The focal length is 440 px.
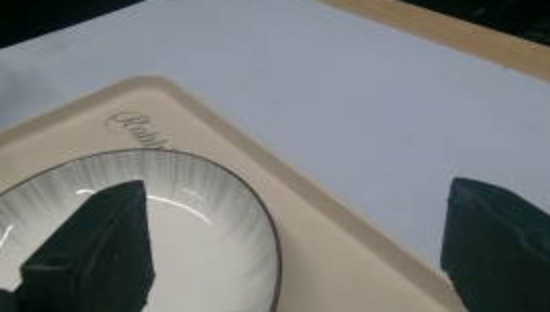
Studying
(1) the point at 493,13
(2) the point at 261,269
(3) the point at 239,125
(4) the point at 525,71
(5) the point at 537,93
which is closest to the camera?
(2) the point at 261,269

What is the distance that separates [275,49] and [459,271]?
1.173ft

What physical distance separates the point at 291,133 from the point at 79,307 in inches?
10.44

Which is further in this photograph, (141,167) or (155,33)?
(155,33)

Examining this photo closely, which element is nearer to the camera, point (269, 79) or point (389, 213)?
point (389, 213)

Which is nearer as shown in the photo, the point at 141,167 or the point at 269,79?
the point at 141,167

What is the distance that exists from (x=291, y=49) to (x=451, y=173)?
0.669 ft

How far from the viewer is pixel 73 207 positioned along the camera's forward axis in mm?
258

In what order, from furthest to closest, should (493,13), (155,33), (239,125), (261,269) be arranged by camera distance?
(493,13)
(155,33)
(239,125)
(261,269)

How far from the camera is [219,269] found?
229 mm

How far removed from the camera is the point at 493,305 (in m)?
0.081

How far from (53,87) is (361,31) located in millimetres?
300

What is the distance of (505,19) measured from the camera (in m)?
1.716

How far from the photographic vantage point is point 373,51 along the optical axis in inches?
16.08

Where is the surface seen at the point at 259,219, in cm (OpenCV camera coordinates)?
(-0.9, 3.4, 23.3)

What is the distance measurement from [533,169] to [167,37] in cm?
35.7

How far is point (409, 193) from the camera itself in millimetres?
271

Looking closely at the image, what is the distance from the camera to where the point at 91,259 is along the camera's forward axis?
67 mm

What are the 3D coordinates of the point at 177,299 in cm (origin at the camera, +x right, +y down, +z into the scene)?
(-5.0, 7.3, 21.7)

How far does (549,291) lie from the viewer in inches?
2.67

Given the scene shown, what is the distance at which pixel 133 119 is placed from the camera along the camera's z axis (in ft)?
1.132

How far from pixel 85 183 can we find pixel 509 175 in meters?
0.264

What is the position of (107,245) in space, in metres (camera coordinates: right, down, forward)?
(-0.029, 0.015, 0.073)
